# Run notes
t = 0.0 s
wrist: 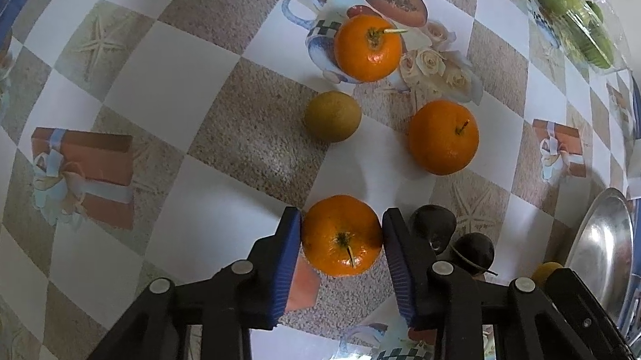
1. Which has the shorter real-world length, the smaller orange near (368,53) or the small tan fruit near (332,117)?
The small tan fruit
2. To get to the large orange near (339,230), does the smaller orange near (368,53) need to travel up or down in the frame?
Down
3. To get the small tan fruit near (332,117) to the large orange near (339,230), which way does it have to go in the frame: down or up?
Down
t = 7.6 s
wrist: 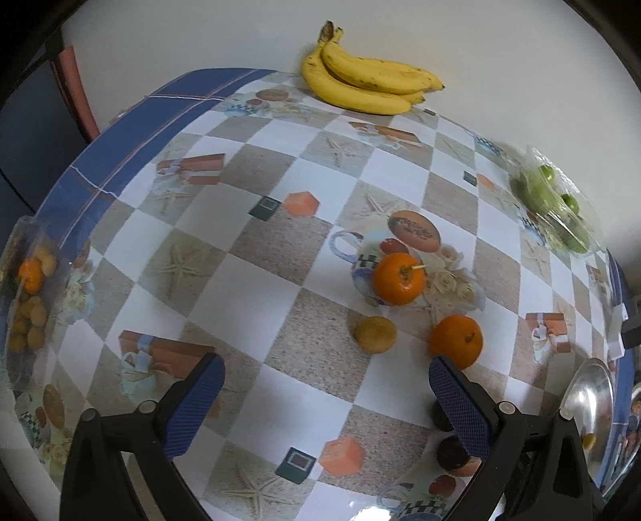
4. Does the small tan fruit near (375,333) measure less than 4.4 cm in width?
Yep
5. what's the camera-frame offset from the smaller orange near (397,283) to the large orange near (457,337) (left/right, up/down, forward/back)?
Right by 4.0 cm, down by 3.6 cm, back by 1.5 cm
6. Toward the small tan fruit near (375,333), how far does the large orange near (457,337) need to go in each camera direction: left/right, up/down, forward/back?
Left by 5.6 cm, up by 0.4 cm, forward by 0.8 cm
